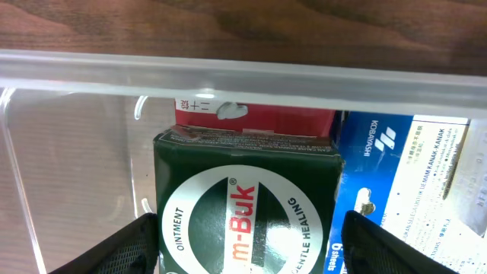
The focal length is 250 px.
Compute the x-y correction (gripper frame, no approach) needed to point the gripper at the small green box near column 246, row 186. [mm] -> 1 to the right; 23 up
